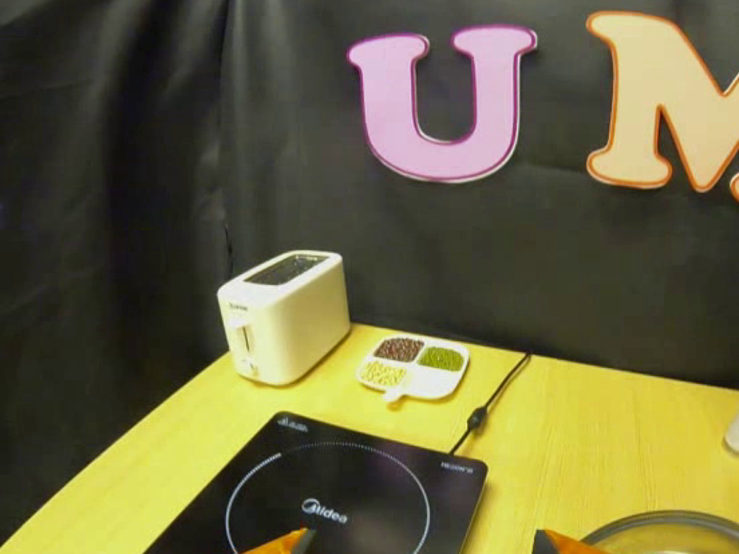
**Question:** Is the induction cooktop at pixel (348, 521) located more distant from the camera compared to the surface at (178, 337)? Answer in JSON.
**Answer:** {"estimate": false}

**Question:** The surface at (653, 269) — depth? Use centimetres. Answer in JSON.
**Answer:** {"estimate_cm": 55}

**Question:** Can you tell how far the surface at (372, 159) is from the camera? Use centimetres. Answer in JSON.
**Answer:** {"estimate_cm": 73}

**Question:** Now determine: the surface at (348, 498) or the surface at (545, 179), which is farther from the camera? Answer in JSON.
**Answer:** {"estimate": "surface at (545, 179)"}

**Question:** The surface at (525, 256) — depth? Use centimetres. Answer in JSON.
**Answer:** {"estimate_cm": 65}

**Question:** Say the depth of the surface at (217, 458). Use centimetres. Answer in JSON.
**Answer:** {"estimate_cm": 47}

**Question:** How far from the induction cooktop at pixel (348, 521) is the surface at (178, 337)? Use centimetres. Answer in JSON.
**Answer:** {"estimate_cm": 63}

